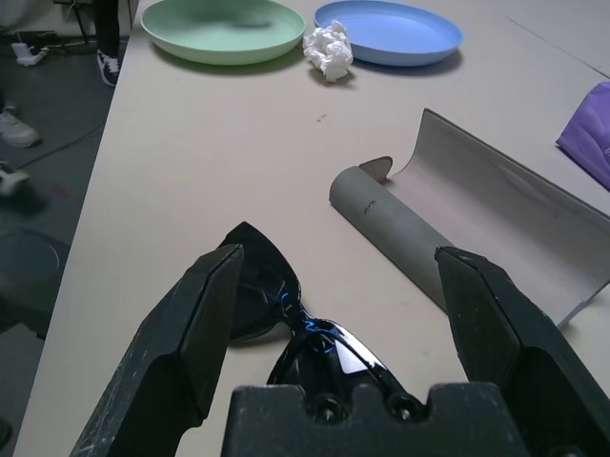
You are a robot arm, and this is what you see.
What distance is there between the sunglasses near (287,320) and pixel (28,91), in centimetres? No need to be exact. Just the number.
214
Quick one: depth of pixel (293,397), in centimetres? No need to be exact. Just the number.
6
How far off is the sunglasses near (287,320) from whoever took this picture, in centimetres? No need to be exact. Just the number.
18
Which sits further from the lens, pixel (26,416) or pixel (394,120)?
pixel (394,120)
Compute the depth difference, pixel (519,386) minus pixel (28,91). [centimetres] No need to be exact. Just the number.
-166
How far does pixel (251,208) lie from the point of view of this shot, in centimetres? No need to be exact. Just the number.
25
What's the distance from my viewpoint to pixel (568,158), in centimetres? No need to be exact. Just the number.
33
